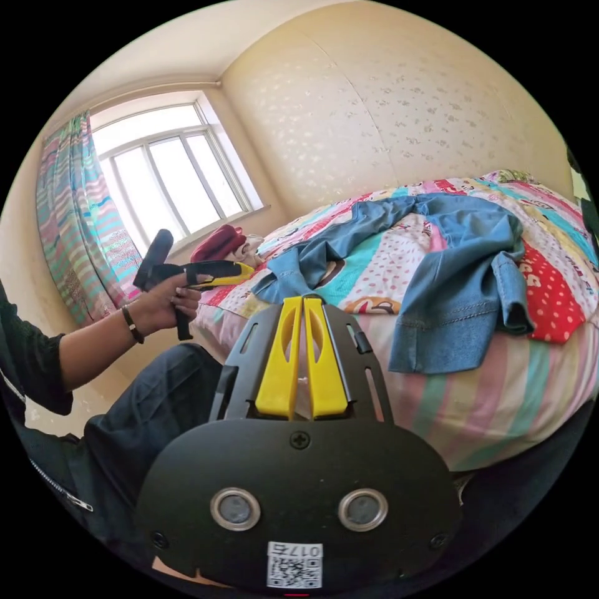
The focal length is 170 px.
Camera distance of the point at <356, 349>? Roughly is fine.
81 mm
How far back from the lens is the point at <264, 247>? Roughly is fine.
1018 mm
At what distance from the camera does the point at <281, 159> appear? Roughly is fine.
1672 mm
So how far away from us is the point at <274, 191> in this picture? Roughly is fine.
1986 mm
Who's farther from the camera here, the point at <231, 316> or the point at <438, 335>?
the point at <231, 316>
How far off is the point at <436, 242> from whoever took this picture? Roughly is fine.
295 mm
How far is the point at <438, 335> located from the point at <231, 316>? Roughly is fine.
391 mm
